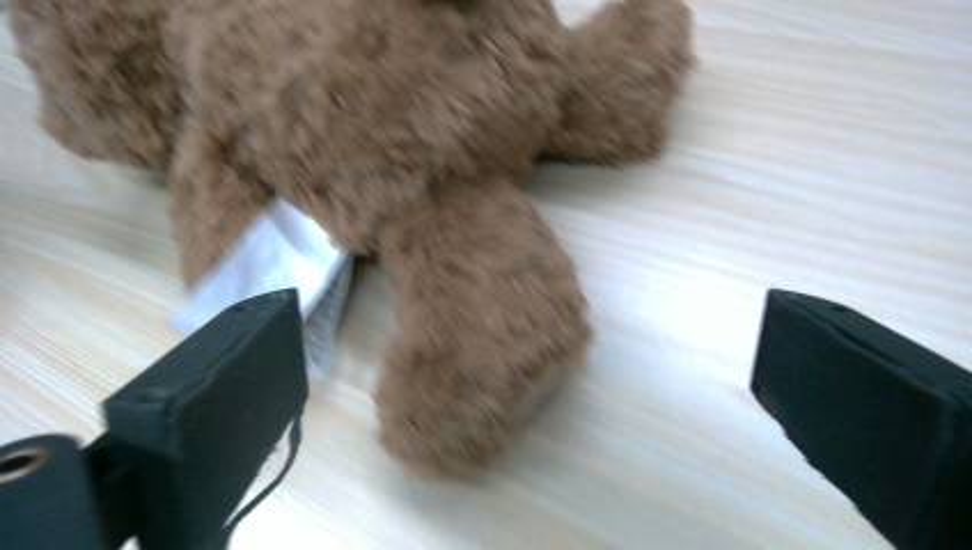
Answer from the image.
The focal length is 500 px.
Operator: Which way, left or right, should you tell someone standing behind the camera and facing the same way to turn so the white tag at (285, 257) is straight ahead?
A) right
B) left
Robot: B) left
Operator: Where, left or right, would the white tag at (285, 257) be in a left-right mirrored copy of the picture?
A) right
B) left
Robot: A) right
